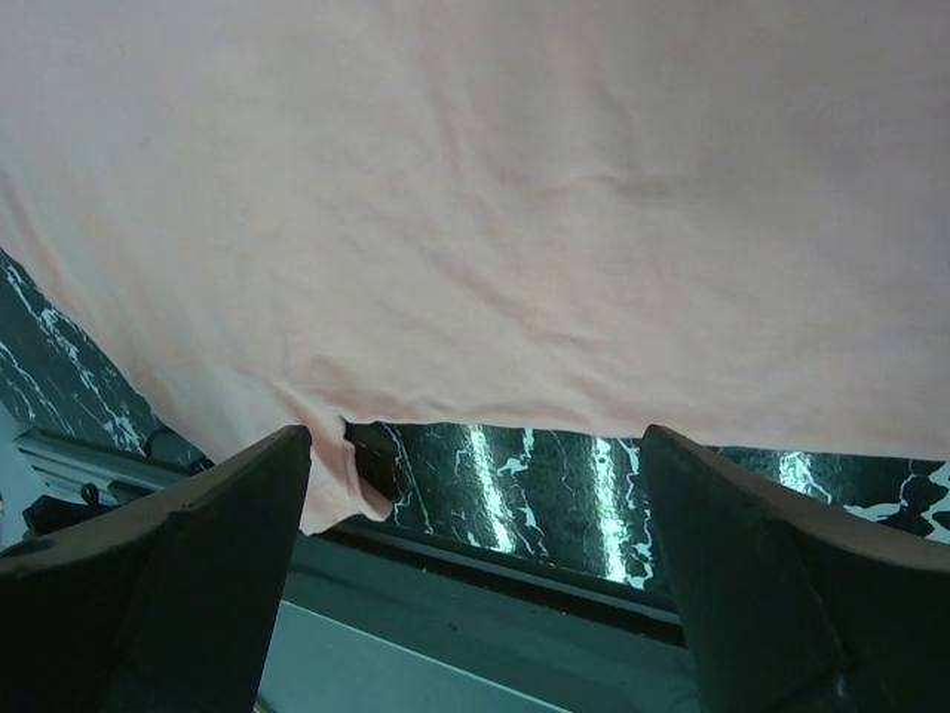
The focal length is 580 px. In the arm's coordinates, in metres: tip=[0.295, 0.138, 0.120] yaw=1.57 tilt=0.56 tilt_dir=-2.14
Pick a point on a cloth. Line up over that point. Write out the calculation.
Cloth: pixel (598, 216)
Spot straight below the gripper: (605, 276)
Gap right in the image ≈ -0.004 m
Gap up in the image ≈ 0.024 m
Image right, in the arm's axes = (cos(yaw), sin(yaw)) = (cos(1.57), sin(1.57)) = (0.001, 1.000)
Image up, in the arm's axes = (-sin(yaw), cos(yaw)) = (-1.000, 0.001)
Move = gap right × image right + gap up × image up = -0.004 × (0.001, 1.000) + 0.024 × (-1.000, 0.001) = (-0.024, -0.004) m
Target = tip + move = (0.295, 0.138) + (-0.024, -0.004) = (0.271, 0.134) m
Length of the move = √((-0.024)² + (-0.004)²) = 0.024 m
Lined up to begin with (within 0.02 m)? 0.024 ≥ 0.02, so no
